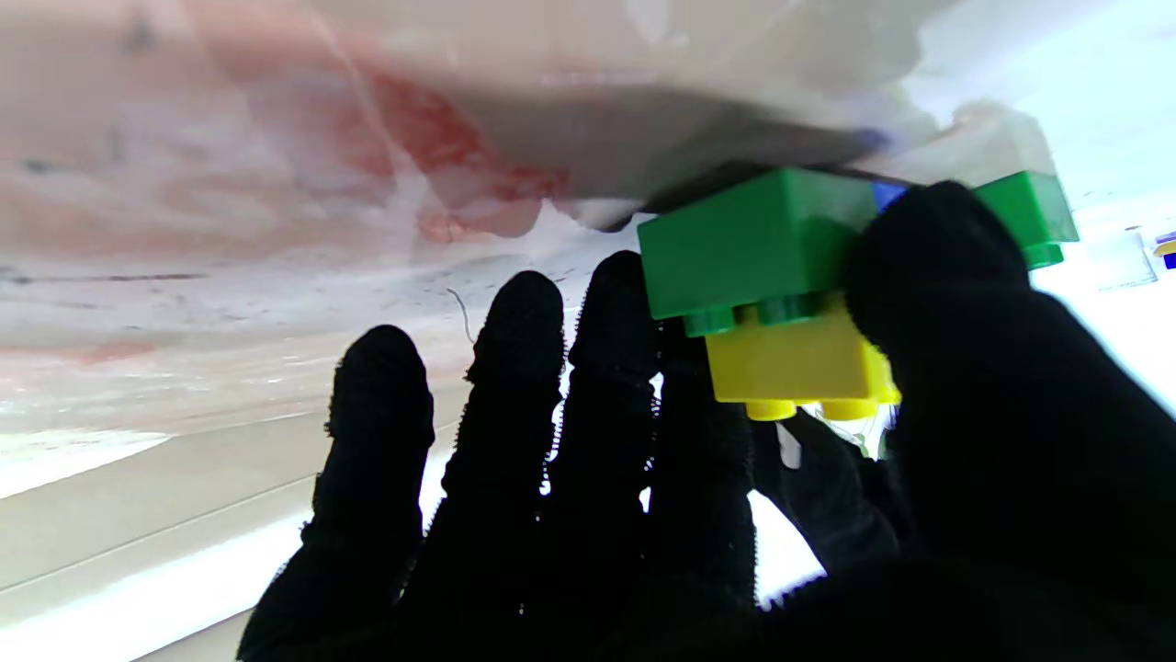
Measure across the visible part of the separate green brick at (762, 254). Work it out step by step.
True span ≈ 2.3 cm
Opposite edges: (750, 180), (774, 322)
Span in the image = √((774 − 750)² + (322 − 180)²) = 144 px
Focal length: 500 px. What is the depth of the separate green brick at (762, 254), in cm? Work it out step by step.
Distance = focal length × true span ÷ span in the image = 500 × 2.3 ÷ 144 = 8.0 cm
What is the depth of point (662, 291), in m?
0.093
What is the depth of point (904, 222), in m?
0.070
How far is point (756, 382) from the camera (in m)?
0.091
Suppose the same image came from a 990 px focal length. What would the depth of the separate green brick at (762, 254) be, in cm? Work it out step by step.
Distance = focal length × true span ÷ span in the image = 990 × 2.3 ÷ 144 = 15.8 cm
